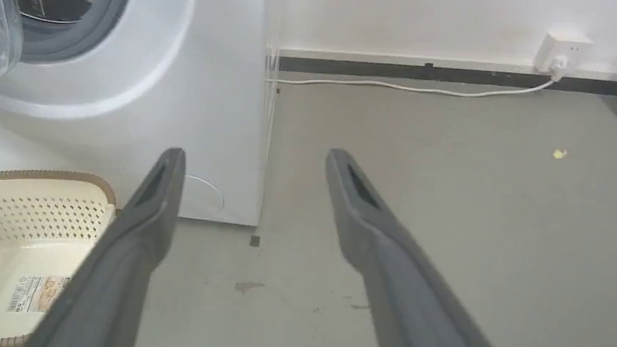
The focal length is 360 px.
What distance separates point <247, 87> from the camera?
About 15.4 in.
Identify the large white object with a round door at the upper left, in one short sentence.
It is a front-loading washing machine.
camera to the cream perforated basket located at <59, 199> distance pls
About 19.5 in.
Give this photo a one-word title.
Laundry
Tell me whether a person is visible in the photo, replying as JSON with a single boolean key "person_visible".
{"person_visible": false}
